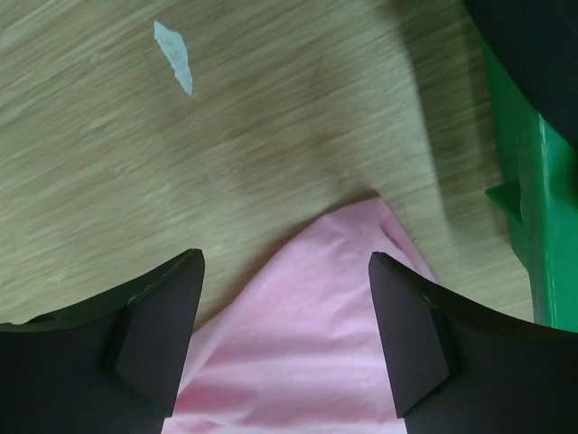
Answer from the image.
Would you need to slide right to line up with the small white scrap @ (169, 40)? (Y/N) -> N.
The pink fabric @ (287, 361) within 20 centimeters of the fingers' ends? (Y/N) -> Y.
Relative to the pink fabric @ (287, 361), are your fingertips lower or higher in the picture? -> Higher.
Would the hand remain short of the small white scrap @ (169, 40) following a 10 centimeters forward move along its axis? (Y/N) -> N.
